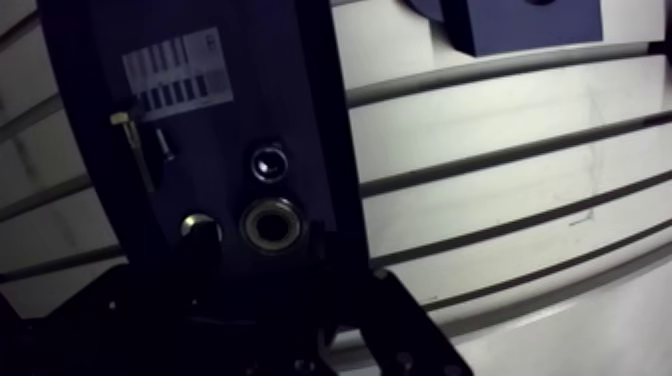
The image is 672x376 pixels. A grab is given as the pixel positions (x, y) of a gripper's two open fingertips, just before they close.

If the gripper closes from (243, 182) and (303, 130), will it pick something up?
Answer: Yes

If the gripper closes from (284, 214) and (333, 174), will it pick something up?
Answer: No

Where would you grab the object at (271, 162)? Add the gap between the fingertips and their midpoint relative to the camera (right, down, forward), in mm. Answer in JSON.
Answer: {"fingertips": [[231, 145], [312, 168]], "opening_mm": 40, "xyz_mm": [-29, -20, 181]}

